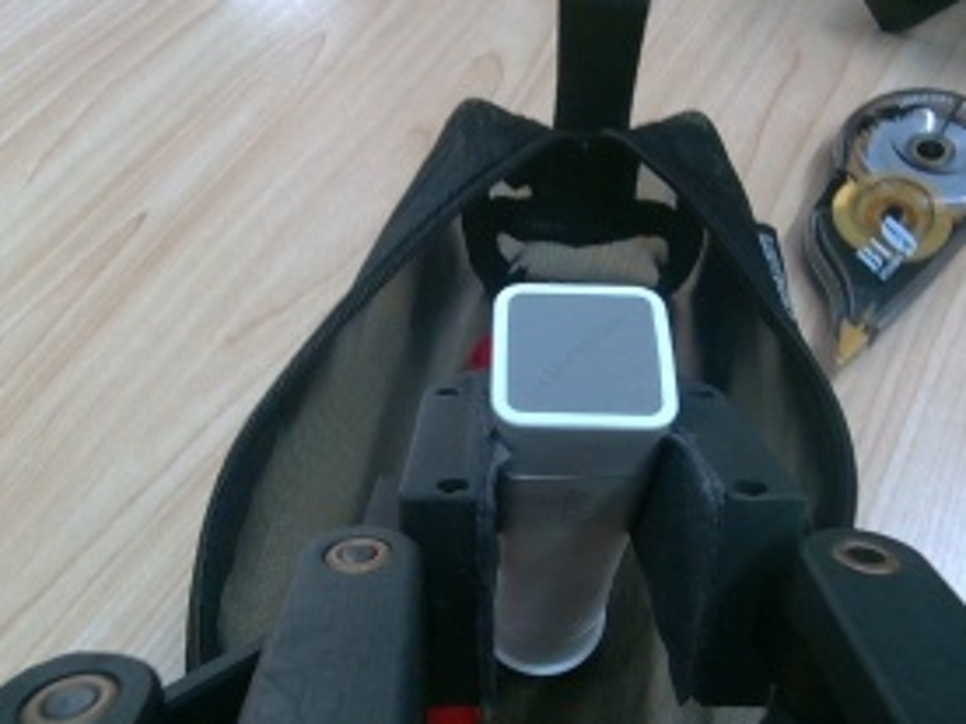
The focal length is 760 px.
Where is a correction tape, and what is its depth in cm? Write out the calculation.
Location: (925, 159)
Opposite edges: (834, 168), (944, 261)
Apparent size = sqrt((944 - 834)^2 + (261 - 168)^2) = 144 px
Actual size ≈ 4.0 cm
Distance = focal length * actual size / apparent size = 760 * 4.0 / 144 = 21.1 cm
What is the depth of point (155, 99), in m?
0.269
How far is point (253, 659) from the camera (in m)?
0.071
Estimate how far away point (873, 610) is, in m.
0.064
